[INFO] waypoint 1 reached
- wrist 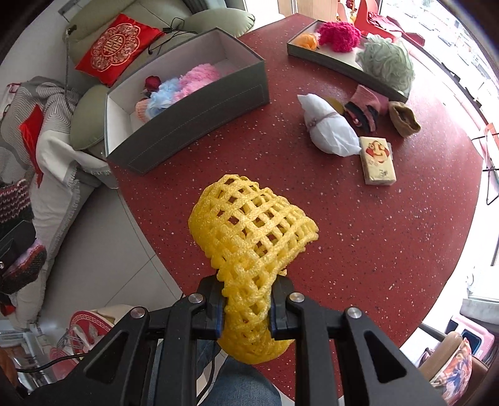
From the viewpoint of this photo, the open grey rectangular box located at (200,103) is 242 mm away.
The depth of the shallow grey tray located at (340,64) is 270 mm.
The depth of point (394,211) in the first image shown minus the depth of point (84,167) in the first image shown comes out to -431 mm.
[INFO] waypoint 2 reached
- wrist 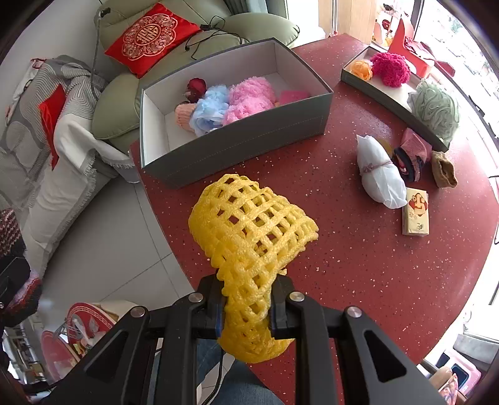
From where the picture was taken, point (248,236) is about 86 mm away.
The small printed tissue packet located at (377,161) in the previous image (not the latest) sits 231 mm from the camera.
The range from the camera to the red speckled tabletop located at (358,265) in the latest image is 239 mm.
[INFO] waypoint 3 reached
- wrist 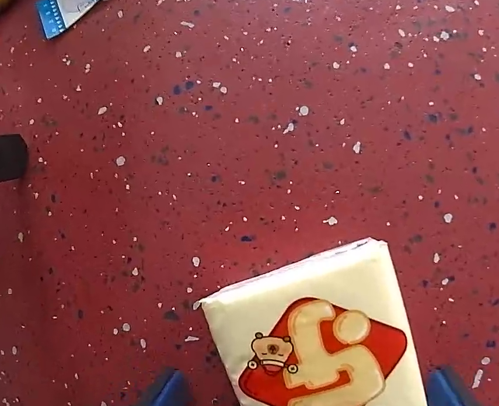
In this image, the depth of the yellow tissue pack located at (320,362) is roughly 80 mm.
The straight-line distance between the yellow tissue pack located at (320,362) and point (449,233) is 57 mm.
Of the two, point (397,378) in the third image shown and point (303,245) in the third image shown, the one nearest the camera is point (397,378) in the third image shown.
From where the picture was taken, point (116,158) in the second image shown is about 714 mm away.
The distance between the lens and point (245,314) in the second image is 74 mm.
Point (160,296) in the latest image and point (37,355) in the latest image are 68 mm apart.
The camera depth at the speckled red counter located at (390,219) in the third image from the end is 236 mm.
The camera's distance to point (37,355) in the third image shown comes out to 121 mm.
